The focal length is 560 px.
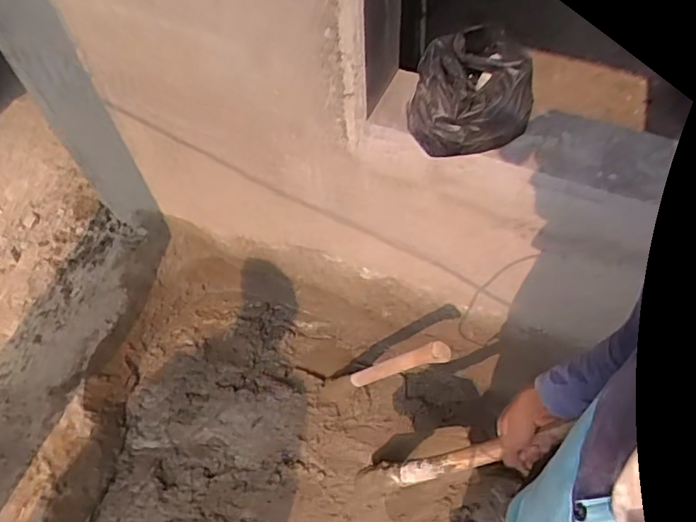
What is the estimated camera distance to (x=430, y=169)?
3.116ft

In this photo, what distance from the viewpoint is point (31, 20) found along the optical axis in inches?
43.18

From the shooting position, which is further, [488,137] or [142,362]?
[142,362]

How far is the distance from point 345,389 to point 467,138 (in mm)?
861

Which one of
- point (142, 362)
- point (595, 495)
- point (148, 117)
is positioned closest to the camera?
point (595, 495)

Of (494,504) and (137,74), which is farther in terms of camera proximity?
(494,504)

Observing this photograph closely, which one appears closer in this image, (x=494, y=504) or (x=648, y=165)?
(x=648, y=165)

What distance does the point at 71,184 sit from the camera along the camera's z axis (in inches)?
80.51

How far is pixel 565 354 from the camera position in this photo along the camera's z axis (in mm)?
1192

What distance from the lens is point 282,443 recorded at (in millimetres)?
1434

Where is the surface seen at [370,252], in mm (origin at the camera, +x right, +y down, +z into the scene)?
(52, -18, 1265)

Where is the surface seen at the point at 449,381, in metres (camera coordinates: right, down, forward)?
(0.269, 0.319, 1.490)

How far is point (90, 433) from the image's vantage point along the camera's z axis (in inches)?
54.14

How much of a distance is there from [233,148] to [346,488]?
2.885ft

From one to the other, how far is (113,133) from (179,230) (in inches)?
13.14

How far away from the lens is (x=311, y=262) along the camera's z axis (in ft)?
4.63

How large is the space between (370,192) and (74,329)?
1.03m

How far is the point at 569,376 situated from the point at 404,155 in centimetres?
45.1

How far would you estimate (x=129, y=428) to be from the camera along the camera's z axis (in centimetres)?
145.1

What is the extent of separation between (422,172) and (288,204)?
0.38m

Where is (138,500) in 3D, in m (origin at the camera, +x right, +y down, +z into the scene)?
(-0.505, 0.578, 1.360)

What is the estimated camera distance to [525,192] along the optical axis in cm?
88.3

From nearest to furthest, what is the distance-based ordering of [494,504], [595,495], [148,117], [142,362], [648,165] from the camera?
1. [595,495]
2. [648,165]
3. [148,117]
4. [494,504]
5. [142,362]
